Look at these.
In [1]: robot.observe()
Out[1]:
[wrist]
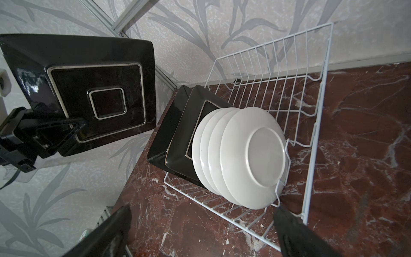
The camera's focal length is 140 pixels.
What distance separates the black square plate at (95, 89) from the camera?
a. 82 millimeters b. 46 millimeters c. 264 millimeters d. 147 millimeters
c. 264 millimeters

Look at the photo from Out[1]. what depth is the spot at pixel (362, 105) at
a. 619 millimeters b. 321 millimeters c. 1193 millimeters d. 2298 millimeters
b. 321 millimeters

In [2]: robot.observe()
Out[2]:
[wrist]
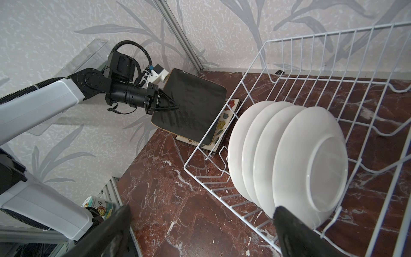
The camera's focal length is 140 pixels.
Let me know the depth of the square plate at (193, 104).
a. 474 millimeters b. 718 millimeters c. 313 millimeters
a. 474 millimeters

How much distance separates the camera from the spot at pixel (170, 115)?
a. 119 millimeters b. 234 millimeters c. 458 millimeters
c. 458 millimeters

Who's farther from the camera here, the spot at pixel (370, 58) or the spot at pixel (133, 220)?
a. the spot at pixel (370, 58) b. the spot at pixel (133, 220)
b. the spot at pixel (133, 220)

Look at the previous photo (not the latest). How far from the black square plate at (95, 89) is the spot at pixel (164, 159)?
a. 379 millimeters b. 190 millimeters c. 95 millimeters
b. 190 millimeters

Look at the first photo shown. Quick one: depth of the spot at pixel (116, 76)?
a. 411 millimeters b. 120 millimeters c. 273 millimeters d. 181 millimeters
c. 273 millimeters

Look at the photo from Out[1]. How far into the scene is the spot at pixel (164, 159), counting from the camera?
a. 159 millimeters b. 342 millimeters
b. 342 millimeters

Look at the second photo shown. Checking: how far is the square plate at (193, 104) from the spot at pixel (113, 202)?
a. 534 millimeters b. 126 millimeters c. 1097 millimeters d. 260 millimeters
a. 534 millimeters

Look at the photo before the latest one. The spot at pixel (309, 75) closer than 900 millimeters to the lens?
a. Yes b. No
a. Yes

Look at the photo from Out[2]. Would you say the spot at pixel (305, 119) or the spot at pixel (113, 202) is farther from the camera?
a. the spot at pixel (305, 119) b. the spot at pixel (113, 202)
b. the spot at pixel (113, 202)

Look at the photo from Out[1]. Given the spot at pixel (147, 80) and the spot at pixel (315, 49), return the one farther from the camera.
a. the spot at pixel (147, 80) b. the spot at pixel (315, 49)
b. the spot at pixel (315, 49)

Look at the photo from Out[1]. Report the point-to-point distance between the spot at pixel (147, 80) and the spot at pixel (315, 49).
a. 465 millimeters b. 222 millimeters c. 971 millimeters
a. 465 millimeters

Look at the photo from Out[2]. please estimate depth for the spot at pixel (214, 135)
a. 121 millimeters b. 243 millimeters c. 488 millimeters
c. 488 millimeters

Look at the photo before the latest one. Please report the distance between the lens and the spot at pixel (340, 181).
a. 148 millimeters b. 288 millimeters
b. 288 millimeters

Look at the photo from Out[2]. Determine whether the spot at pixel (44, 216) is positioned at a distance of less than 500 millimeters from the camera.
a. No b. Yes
b. Yes

